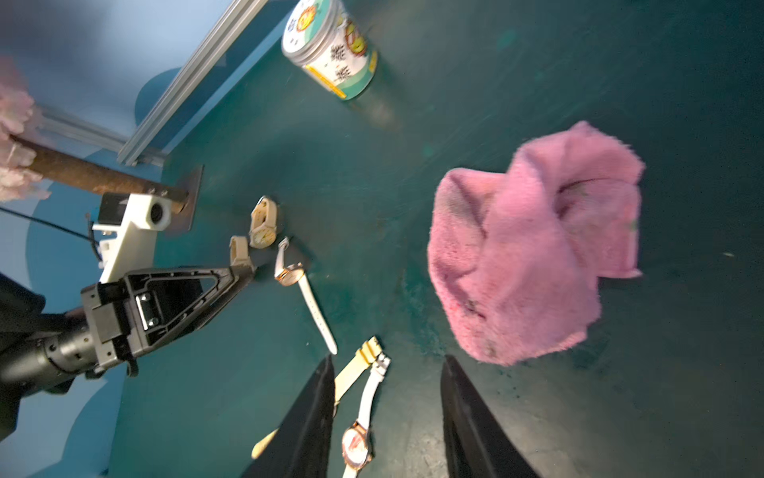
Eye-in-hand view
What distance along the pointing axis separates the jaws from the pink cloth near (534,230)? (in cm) Close to 5.6 centimeters.
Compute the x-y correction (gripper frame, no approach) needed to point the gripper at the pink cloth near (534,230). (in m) The sideways and vertical offset from the gripper's axis to the pink cloth near (534,230) is 0.075 meters right and 0.027 meters up.
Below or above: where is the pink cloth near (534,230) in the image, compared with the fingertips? In the image, the pink cloth near (534,230) is above the fingertips.
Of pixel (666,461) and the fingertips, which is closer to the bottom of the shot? Pixel (666,461) is nearer the bottom of the shot than the fingertips.
